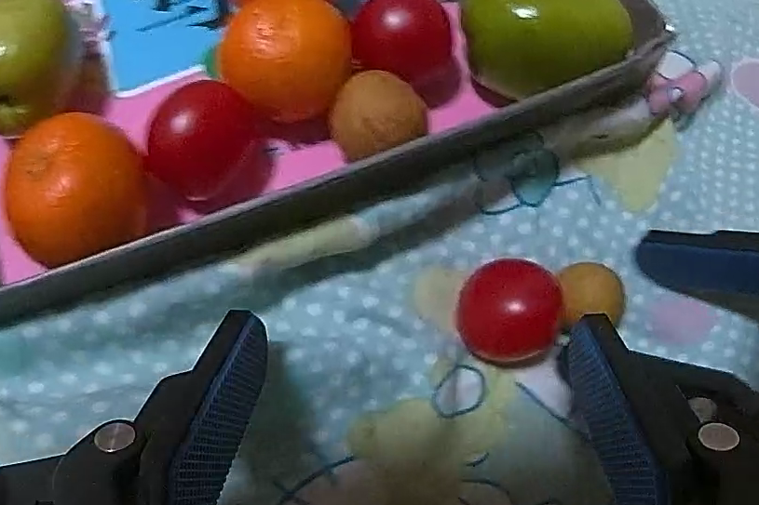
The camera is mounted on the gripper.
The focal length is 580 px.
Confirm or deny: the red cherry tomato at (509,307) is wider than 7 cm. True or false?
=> false
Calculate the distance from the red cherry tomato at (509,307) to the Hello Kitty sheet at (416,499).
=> about 5.4 cm
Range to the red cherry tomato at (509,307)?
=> about 14.2 cm
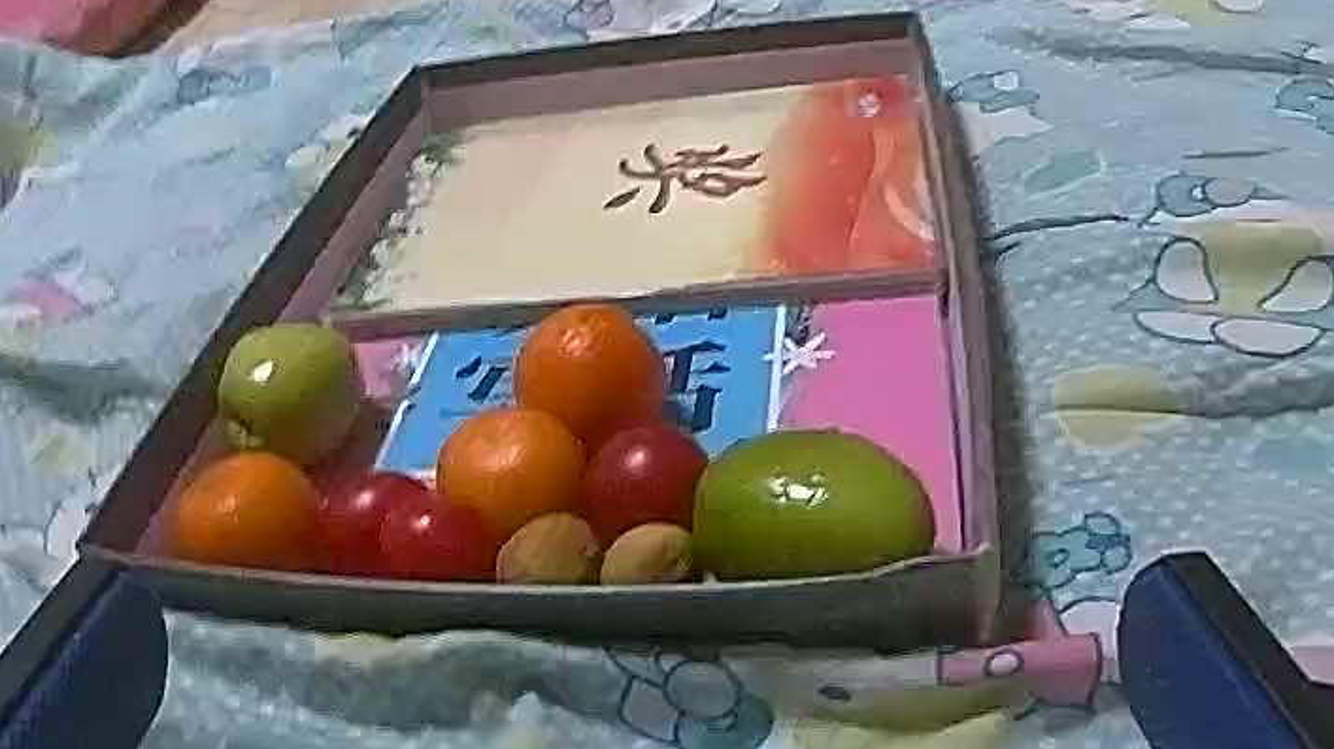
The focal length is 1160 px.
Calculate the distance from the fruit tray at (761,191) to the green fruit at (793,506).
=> about 17.9 cm
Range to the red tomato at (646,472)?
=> about 26.5 cm
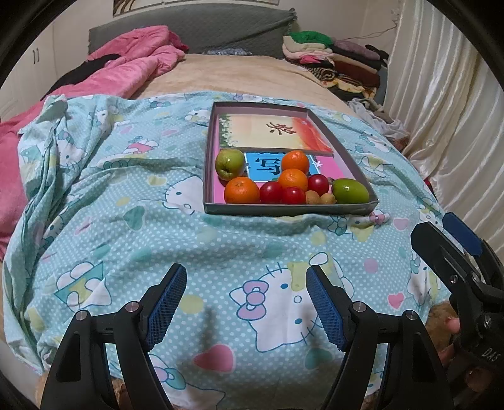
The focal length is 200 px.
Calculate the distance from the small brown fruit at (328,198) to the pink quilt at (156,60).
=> about 100.9 cm
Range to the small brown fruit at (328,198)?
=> about 22.3 cm
